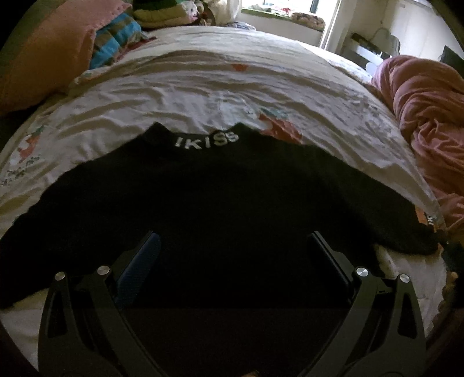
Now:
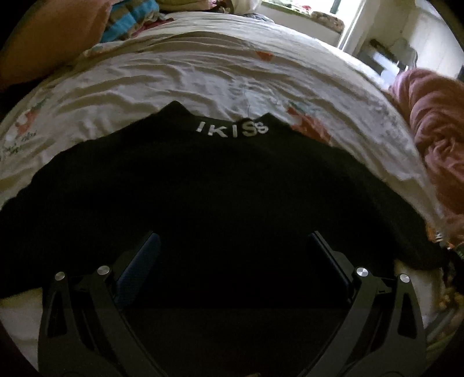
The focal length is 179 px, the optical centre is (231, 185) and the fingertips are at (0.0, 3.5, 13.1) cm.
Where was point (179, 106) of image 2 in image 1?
[160, 126]
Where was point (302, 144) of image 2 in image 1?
[271, 147]
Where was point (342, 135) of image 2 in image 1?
[313, 133]
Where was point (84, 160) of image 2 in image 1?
[85, 178]
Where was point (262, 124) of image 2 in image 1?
[233, 134]
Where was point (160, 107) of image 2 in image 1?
[145, 128]
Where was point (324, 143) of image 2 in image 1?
[294, 143]
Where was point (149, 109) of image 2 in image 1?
[136, 130]
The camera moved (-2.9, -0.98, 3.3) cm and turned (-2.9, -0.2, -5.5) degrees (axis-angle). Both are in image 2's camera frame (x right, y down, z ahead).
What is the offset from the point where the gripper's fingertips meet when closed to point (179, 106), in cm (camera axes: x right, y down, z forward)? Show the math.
Same point in image 1: (160, 126)
Lens distortion: too large to triangulate
Estimated depth ≈ 19.7 cm
Right of the camera ≈ -6.3 cm
Down from the camera ≈ -9.5 cm
Offset = (right, down, depth) − fingertips = (-6.3, -9.5, 19.7) − (0.0, 3.5, 13.1) = (-6.3, -13.0, 6.6) cm
If I closed now, would that point be between the fingertips? no
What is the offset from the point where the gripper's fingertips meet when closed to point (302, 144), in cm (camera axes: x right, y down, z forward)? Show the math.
Same point in image 1: (271, 147)
Lens distortion: too large to triangulate
Estimated depth ≈ 22.0 cm
Right of the camera ≈ 9.4 cm
Down from the camera ≈ -5.4 cm
Offset = (right, down, depth) − fingertips = (9.4, -5.4, 22.0) − (0.0, 3.5, 13.1) = (9.4, -8.9, 8.9) cm
If I closed now, would that point be between the fingertips? no
